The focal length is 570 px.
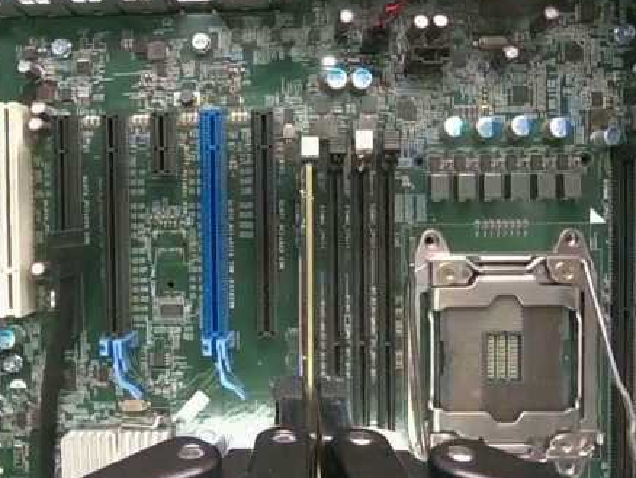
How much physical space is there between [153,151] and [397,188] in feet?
0.325

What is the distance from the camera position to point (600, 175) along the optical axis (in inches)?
9.41

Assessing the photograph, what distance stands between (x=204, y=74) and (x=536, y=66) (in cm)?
13.5

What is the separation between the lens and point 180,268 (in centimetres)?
23.4

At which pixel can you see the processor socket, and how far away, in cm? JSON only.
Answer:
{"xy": [506, 352], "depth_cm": 23.9}

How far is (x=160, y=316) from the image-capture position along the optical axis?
0.234m

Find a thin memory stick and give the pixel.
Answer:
[308, 286]

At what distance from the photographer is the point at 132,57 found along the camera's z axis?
0.228 meters

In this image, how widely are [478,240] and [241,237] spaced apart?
0.096 meters

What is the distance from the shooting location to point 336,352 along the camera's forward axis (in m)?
0.235

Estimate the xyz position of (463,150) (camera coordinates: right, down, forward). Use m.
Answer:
(0.059, -0.036, 0.236)

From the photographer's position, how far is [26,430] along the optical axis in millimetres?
234

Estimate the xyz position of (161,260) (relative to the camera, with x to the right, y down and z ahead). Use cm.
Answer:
(-6.5, 0.9, 23.3)

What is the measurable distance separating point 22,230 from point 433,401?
0.588 ft

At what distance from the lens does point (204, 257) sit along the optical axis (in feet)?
0.735

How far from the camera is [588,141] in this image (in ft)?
0.781
